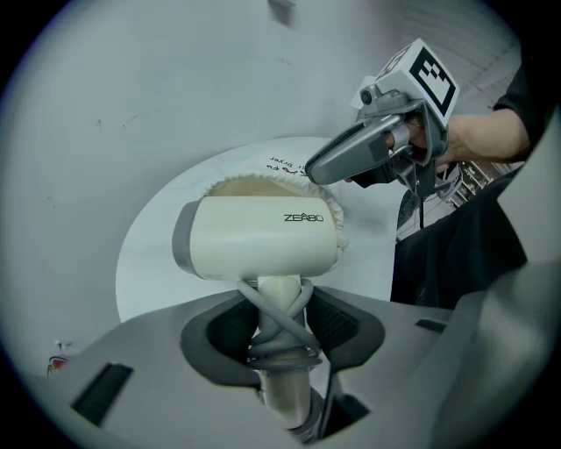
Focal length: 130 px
Guess how far the spot at (x=358, y=242) is from the lens. Use cm.
=> Its depth is about 23 cm.
How far is the spot at (x=326, y=253) to the cream hair dryer at (x=259, y=238), in cm?
=> About 5 cm.
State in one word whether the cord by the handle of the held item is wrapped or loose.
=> Wrapped
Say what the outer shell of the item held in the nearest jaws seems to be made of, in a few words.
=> Hard plastic
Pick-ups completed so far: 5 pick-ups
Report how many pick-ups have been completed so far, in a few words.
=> 5 pick-ups
What's the camera depth reading for the cream hair dryer at (x=259, y=238), in cm?
=> It's 9 cm away.
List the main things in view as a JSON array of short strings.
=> ["cream hair dryer", "round white table", "cream item with a ruffled edge", "gripper with a black-and-white marker", "person's arm", "grey gripper jaws"]
Give me the range from the camera to the spot at (x=326, y=253). Use cm.
=> It's about 10 cm away.
